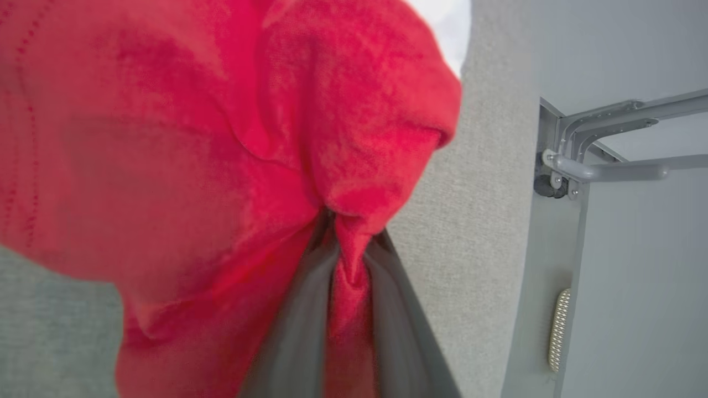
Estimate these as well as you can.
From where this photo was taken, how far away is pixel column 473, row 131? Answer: about 176 millimetres
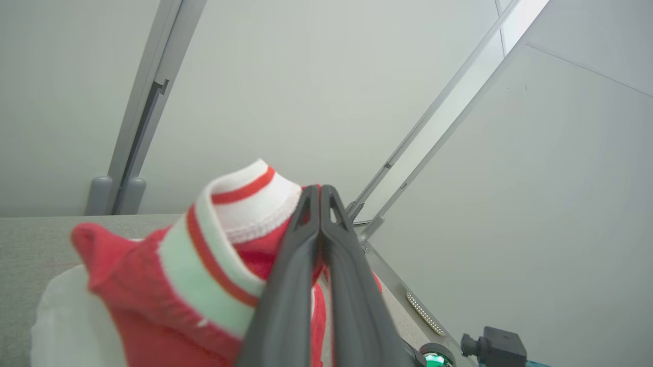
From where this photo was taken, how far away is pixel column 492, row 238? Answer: about 1094 millimetres
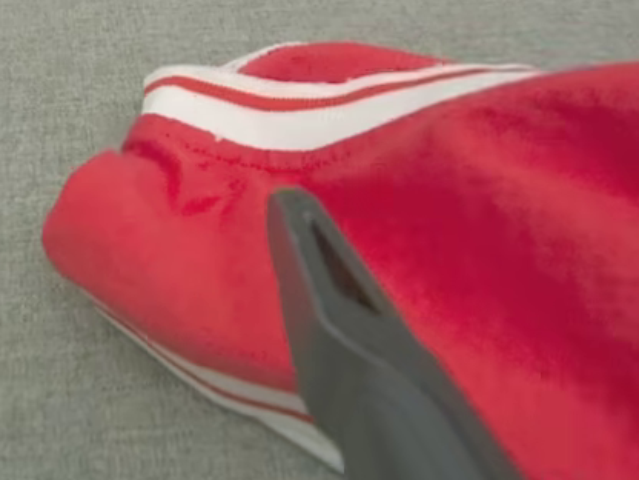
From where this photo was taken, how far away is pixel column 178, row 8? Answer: about 217 millimetres
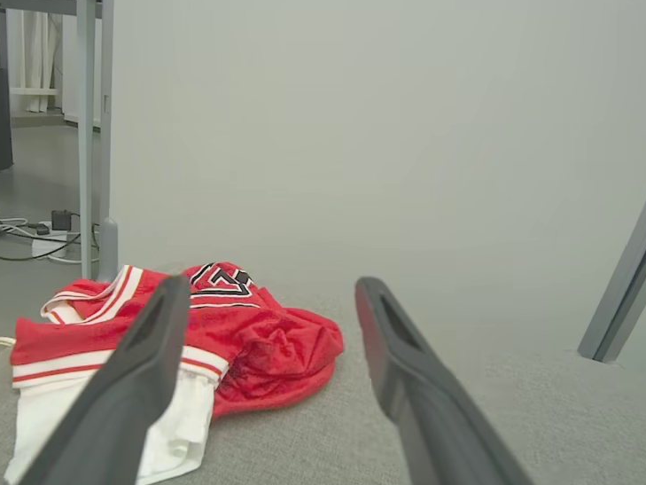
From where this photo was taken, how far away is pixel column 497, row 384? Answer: about 388 millimetres
